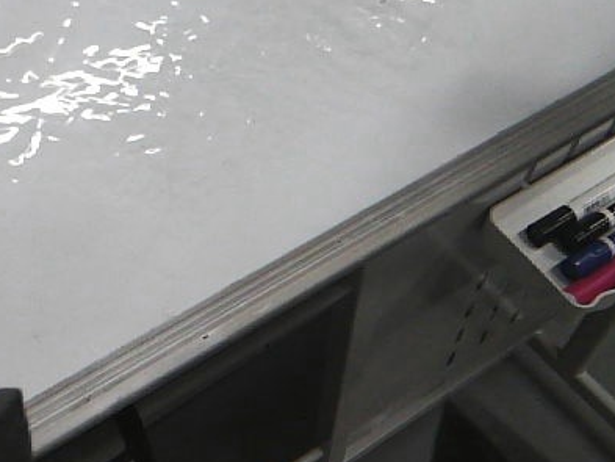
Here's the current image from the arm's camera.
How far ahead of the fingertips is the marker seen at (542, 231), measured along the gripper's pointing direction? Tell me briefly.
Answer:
Around 37 centimetres to go.
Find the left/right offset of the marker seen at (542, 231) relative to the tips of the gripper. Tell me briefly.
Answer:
21 centimetres to the right, approximately.
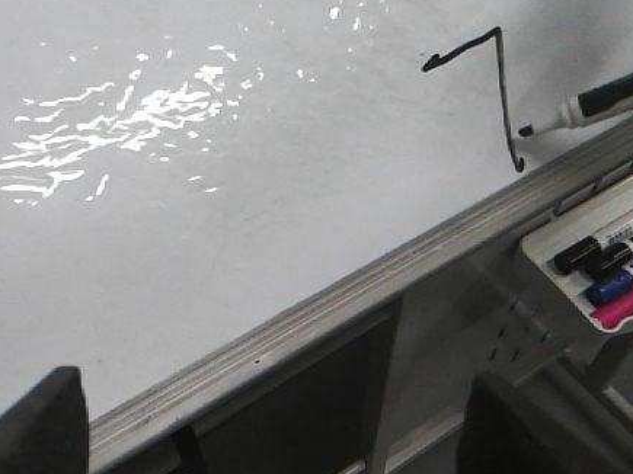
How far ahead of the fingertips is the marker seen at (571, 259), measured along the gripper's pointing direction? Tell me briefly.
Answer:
Around 37 centimetres to go.
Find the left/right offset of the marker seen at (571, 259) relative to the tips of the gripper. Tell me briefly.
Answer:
21 centimetres to the right, approximately.
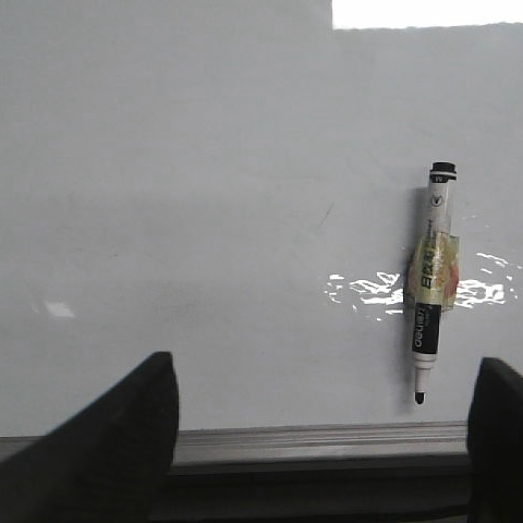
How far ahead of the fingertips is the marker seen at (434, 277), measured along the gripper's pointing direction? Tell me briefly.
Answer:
Around 17 centimetres to go.
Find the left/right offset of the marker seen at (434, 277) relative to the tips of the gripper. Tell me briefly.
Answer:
6 centimetres to the right, approximately.
